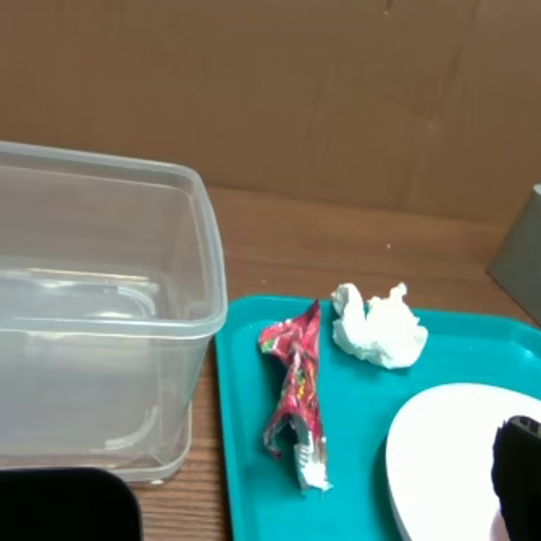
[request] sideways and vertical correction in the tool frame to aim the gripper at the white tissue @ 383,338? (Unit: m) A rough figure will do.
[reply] right by 0.10, down by 0.15
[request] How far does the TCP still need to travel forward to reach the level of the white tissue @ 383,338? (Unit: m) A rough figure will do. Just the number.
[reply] 0.24
